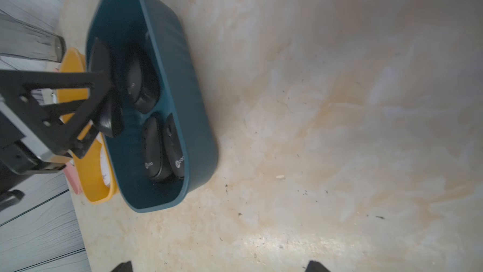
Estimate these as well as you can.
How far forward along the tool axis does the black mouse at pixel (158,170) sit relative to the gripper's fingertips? 0.162 m
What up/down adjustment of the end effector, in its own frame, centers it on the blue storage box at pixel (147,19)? up 0.122 m
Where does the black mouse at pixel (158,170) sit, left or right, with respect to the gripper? left
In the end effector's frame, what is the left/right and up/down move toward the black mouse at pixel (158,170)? left 0.090 m and down 0.038 m
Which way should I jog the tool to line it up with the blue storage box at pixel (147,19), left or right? left
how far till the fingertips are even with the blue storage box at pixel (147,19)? 0.143 m
